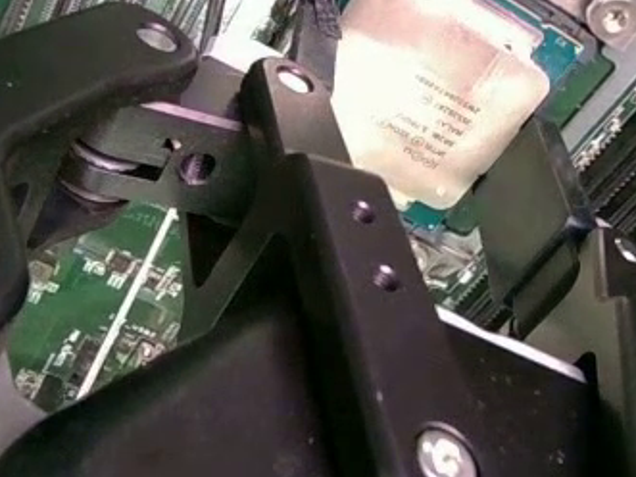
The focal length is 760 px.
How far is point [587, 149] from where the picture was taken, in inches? About 6.3 in.
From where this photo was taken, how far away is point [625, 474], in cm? About 7.7 cm.
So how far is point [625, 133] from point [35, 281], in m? About 0.147 m.
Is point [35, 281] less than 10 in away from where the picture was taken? Yes.
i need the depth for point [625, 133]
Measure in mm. About 158 mm.
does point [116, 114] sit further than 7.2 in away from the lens No.
